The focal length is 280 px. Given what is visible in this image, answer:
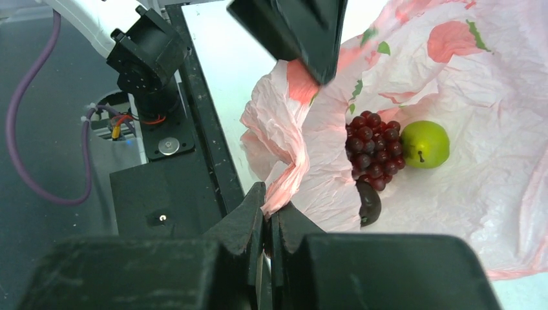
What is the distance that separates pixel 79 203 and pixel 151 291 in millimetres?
421

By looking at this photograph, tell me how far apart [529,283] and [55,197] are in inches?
25.89

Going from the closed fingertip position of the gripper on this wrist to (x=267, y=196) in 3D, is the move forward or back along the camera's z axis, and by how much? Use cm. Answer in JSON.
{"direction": "back", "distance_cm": 3.3}

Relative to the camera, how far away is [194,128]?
445 mm

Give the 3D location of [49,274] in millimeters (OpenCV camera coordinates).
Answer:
(-25, 13, 30)

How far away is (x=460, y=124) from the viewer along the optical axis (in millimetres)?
382

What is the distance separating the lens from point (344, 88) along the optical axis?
0.227 metres

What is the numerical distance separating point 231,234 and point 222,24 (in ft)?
1.851

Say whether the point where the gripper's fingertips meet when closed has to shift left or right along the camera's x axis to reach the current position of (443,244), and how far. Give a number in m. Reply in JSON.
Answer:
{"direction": "right", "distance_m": 0.024}

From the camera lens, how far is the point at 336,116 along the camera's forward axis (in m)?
0.232

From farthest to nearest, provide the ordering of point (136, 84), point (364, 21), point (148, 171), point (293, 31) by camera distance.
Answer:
1. point (364, 21)
2. point (148, 171)
3. point (136, 84)
4. point (293, 31)

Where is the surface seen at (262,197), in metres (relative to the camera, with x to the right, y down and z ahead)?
(-0.004, 0.018, 0.117)

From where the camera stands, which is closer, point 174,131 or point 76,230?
point 76,230

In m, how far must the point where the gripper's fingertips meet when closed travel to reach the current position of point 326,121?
0.103

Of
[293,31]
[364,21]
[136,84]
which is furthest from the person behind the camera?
[364,21]

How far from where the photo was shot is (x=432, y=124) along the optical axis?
41.0 cm

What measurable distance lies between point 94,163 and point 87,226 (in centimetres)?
9.2

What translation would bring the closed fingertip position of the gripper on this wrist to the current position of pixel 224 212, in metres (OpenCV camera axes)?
(-0.063, 0.063, 0.243)

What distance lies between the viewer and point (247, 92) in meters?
0.489

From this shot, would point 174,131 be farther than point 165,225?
Yes

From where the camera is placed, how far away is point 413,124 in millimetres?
422

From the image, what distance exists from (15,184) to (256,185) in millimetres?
414

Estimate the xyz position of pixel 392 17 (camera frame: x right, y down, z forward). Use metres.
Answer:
(0.093, -0.105, 0.214)

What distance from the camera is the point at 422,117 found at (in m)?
0.425

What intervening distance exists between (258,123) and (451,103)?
346 mm

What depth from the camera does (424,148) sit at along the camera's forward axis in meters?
0.389

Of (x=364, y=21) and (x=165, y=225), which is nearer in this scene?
(x=165, y=225)
